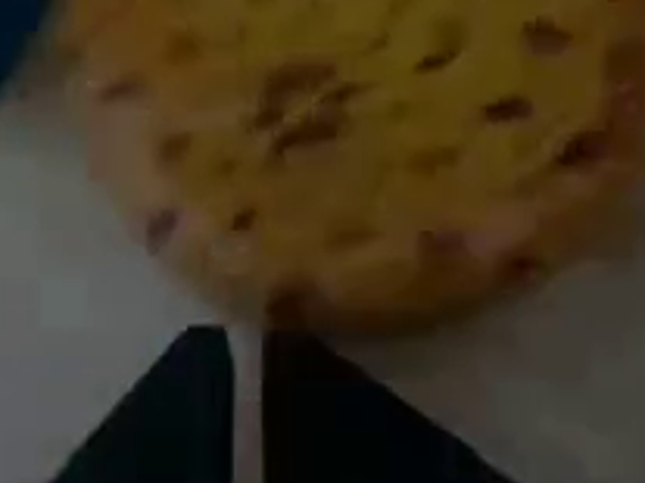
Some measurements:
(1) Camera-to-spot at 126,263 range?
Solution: The depth is 14.3 cm.
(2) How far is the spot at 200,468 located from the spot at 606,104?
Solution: My estimate is 6.1 cm.
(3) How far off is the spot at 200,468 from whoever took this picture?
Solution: Around 7.2 cm.
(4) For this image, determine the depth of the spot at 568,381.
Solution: About 14.0 cm from the camera.
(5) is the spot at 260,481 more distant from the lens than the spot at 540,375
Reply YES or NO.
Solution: NO
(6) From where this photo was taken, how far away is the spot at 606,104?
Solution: Close to 10.9 cm.
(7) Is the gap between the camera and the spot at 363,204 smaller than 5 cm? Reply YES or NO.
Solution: NO
